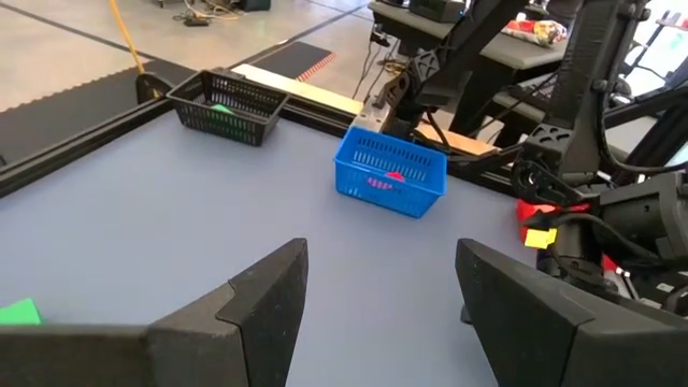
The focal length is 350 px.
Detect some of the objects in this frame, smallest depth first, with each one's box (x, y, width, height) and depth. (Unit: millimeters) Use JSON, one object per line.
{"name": "blue plastic basket", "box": [334, 127, 113, 91], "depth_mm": 557}
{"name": "black plastic basket", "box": [168, 71, 120, 75], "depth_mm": 602}

